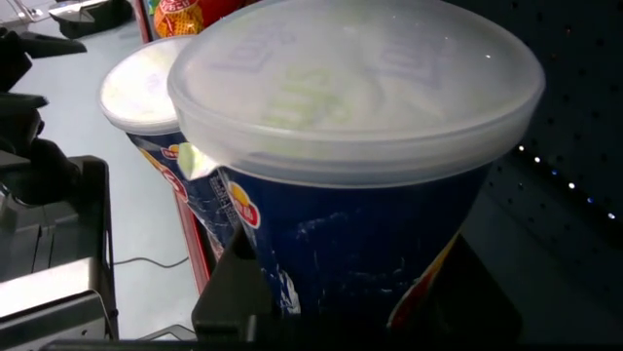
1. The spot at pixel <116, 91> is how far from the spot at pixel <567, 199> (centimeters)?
34.4 cm
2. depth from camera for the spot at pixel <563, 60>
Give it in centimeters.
24.6 cm
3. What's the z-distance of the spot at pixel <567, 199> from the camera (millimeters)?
276 mm
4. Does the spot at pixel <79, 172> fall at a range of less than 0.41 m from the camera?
nope
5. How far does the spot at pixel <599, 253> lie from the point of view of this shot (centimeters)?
26.3 cm
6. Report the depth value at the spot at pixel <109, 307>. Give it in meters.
0.423 m
